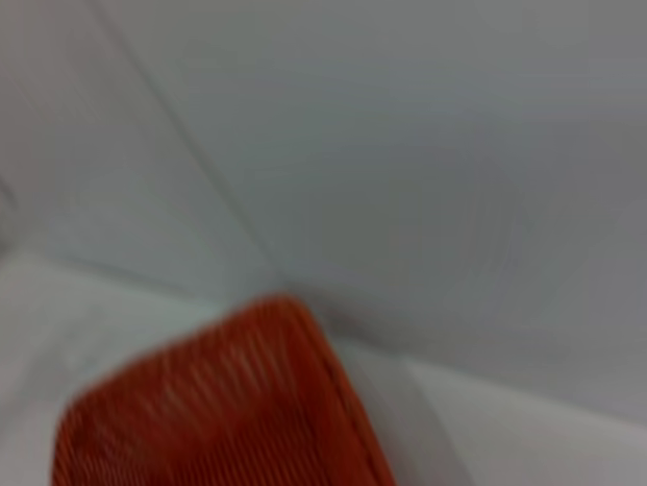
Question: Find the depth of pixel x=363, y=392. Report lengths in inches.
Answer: around 19.5 in

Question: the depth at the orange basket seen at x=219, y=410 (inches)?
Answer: around 20.1 in

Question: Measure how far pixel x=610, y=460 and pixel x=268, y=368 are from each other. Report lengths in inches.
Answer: around 10.0 in

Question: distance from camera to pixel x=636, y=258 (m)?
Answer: around 0.279 m

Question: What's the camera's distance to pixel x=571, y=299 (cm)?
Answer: around 32.7 cm

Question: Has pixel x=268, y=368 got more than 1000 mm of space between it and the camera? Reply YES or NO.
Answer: NO

